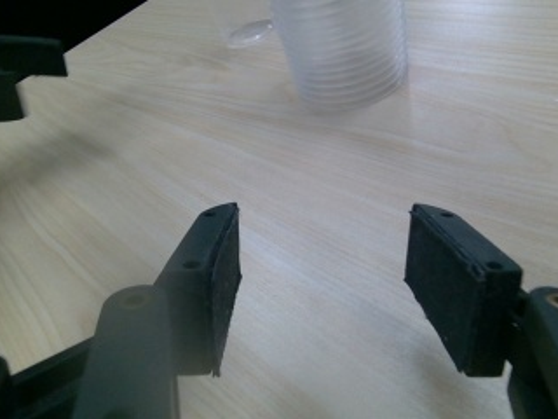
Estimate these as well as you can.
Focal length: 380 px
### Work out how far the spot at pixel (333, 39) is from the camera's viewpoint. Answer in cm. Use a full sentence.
The camera is separated from the spot at pixel (333, 39) by 19 cm.

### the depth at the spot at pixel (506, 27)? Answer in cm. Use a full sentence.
Seen from the camera, the spot at pixel (506, 27) lies at a depth of 22 cm.

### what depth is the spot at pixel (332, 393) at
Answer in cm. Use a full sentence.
From the viewpoint of this photo, the spot at pixel (332, 393) is 12 cm away.

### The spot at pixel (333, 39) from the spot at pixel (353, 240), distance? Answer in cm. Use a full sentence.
The straight-line distance between the spot at pixel (333, 39) and the spot at pixel (353, 240) is 10 cm.

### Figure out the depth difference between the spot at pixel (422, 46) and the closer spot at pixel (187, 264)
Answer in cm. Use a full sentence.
From the camera, the spot at pixel (422, 46) is more distant than the spot at pixel (187, 264) by 16 cm.

